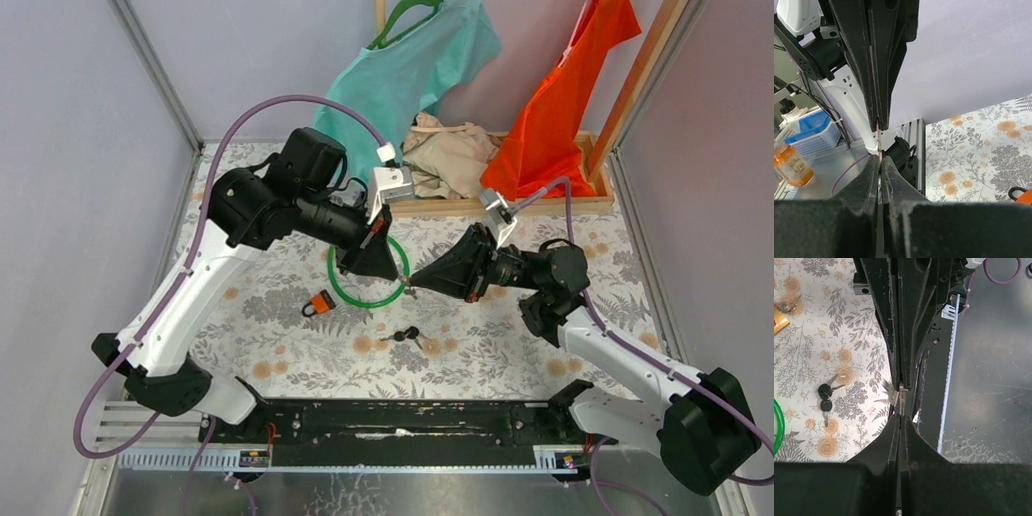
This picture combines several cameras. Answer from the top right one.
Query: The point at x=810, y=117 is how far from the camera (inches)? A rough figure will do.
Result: roughly 41 in
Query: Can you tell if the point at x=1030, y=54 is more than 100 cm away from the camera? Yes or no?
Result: no
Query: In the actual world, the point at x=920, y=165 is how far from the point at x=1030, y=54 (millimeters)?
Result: roughly 455 mm
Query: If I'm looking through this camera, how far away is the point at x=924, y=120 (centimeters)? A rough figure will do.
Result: roughly 86 cm
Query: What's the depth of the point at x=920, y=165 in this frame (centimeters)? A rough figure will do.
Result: roughly 65 cm
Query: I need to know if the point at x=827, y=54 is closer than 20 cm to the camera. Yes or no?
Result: no
